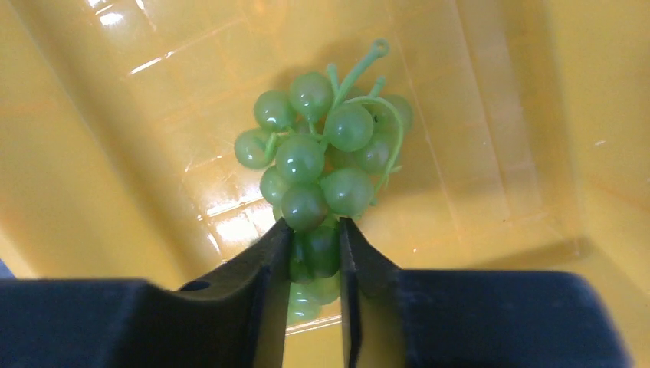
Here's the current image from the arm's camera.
1. How far off is the spot at pixel (341, 136) from whoever took this picture?
About 0.121 m.
2. What's the depth to the spot at pixel (631, 201)?
About 0.129 m.
3. Figure out the depth difference between the spot at pixel (452, 248) and the closer spot at pixel (293, 59)
About 0.027 m.
4. How far is the spot at pixel (579, 112) from me, looking through this camera?
About 0.140 m.
5. Distance of the spot at pixel (118, 24) from the lens?
About 0.152 m.
